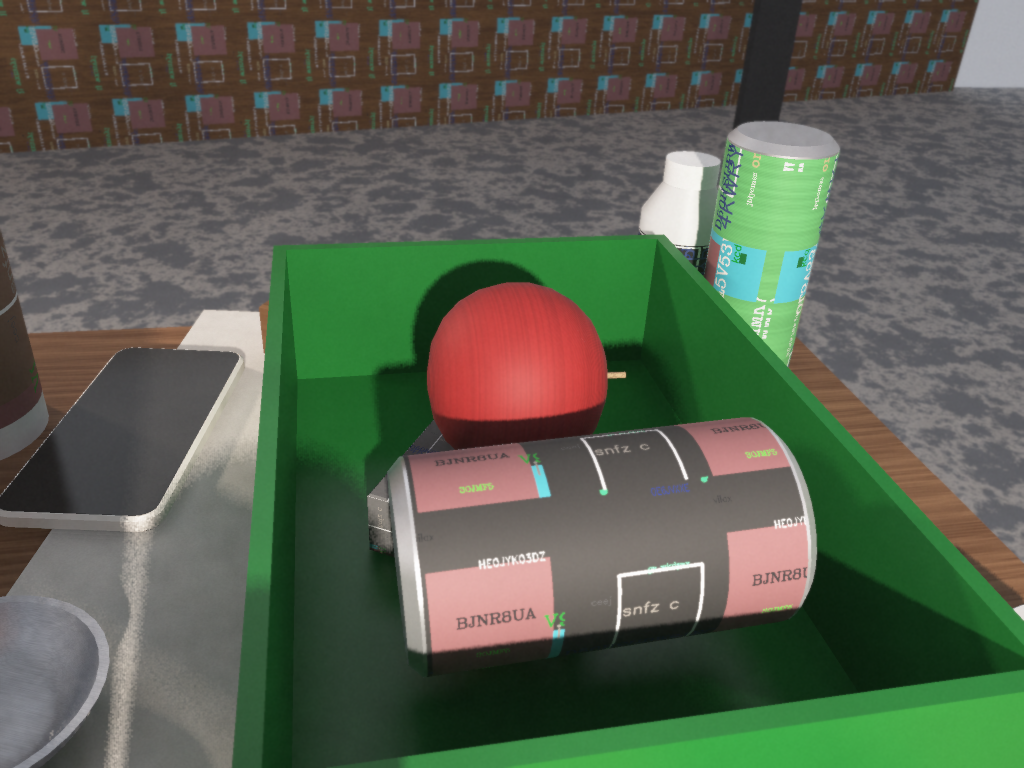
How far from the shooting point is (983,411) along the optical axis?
2.03 meters

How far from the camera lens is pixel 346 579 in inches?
13.26

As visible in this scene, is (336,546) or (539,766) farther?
(336,546)

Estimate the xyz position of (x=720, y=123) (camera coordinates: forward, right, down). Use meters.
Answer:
(4.240, 0.998, -1.247)

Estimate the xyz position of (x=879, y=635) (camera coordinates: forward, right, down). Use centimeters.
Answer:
(28.8, 11.9, 8.2)

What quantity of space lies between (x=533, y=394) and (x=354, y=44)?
3.69 m

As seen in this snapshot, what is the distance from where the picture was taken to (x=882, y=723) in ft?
0.68

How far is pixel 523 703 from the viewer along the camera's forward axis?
0.955 ft

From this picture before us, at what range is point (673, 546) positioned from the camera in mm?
250

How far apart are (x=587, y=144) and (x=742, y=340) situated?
3593 millimetres

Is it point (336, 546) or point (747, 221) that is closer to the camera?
point (336, 546)

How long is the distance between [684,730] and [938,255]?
3.03 meters

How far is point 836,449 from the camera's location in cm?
30.6

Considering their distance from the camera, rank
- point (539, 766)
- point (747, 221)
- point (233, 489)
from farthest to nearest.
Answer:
1. point (747, 221)
2. point (233, 489)
3. point (539, 766)

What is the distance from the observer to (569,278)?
463 mm

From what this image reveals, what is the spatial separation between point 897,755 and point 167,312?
2286mm

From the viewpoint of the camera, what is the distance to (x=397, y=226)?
2.87 meters
